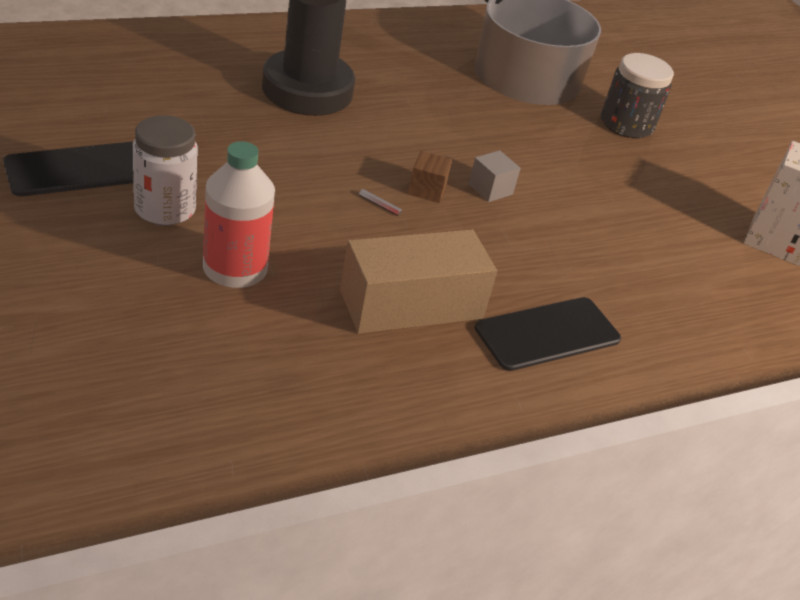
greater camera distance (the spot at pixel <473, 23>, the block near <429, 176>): spot at pixel <473, 23>
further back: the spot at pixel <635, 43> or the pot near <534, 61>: spot at pixel <635, 43>
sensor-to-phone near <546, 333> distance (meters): 1.1
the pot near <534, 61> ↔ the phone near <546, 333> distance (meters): 0.5
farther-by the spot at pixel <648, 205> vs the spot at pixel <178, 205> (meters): 0.2
